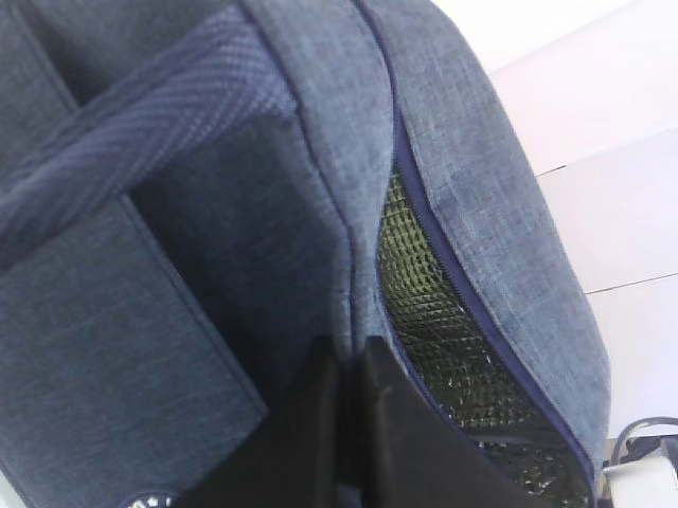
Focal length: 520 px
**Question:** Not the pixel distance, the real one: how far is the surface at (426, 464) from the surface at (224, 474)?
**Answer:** Around 2.7 centimetres, point to point.

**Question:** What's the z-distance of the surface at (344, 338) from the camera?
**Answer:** Roughly 10.6 centimetres.

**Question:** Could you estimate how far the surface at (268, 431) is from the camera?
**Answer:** It's roughly 7.9 centimetres from the lens.

